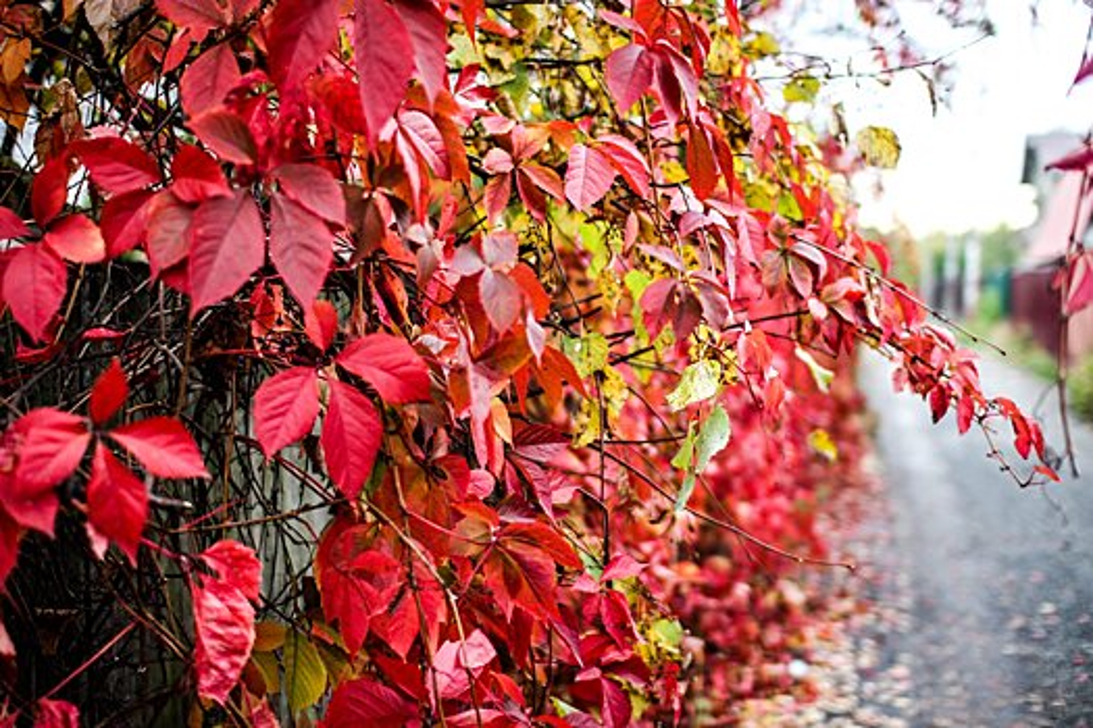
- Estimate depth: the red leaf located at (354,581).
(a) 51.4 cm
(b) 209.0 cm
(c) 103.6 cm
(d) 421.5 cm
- c
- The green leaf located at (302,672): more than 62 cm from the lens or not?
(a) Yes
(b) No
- a
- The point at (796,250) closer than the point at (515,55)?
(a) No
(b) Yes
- b
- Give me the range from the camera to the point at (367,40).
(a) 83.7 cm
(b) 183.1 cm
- a
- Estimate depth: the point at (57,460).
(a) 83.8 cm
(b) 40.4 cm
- a
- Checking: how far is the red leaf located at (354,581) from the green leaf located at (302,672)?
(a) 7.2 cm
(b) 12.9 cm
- b
